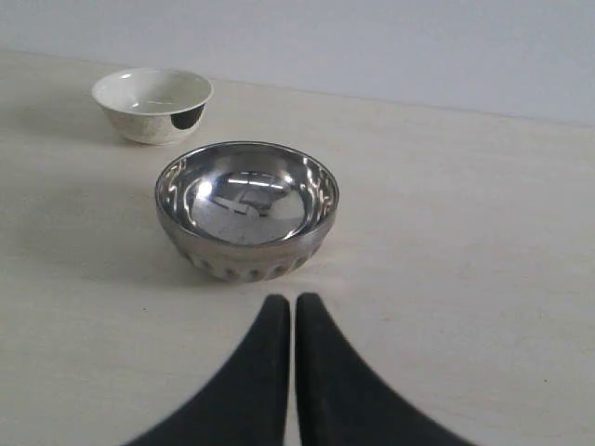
(1) Camera-wise, the point at (418, 123) or the point at (356, 383), which is closer? Answer in a sentence.
Solution: That would be the point at (356, 383).
(2) How far is the point at (405, 418) from where the picture was taken? In cm, please. Tell me briefly.
Solution: 6.6 cm from the camera.
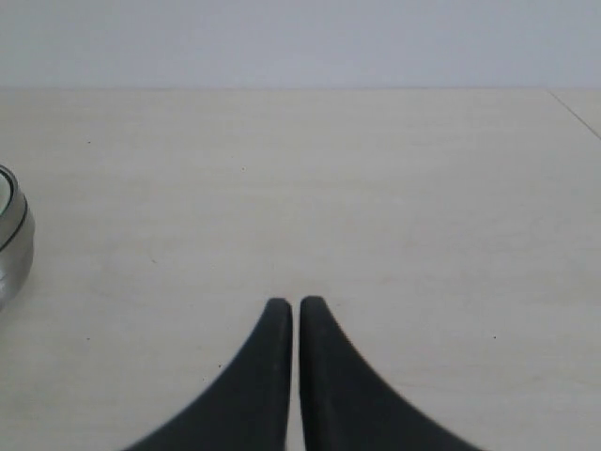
(3) Camera-wise, the point at (405, 53) or the point at (65, 410), which is closer? Answer in a sentence.
Solution: That would be the point at (65, 410).
(4) How far is the point at (261, 60) from where the picture was taken? In cm, please. Tell me briefly.
Solution: 64.9 cm from the camera.
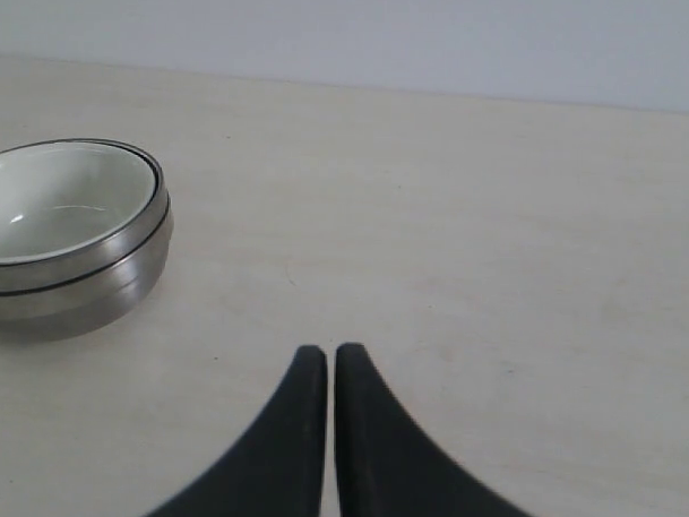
(5) Camera-wise, the point at (480, 307) or the point at (79, 303), which is closer? Answer in a sentence.
Solution: That would be the point at (79, 303).
(6) How far is the point at (560, 246) from where the picture was taken? In cm, please. Tell me briefly.
Solution: 43.0 cm from the camera.
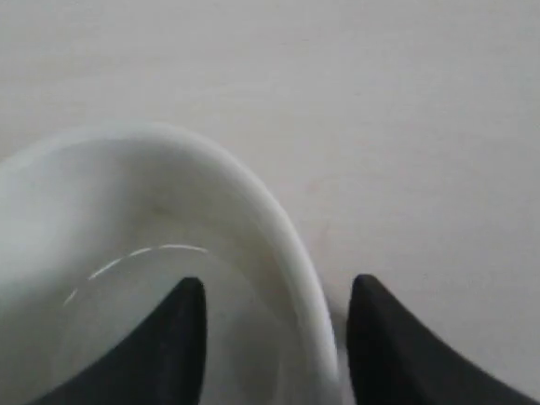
(7) Camera-wise, the point at (494, 372) or the point at (328, 185), which is closer? Answer in a sentence.
Solution: That would be the point at (494, 372).
(8) How far is the point at (399, 15) from where the picture was taken? In cm, please. Tell me briefly.
Solution: 16.3 cm from the camera.
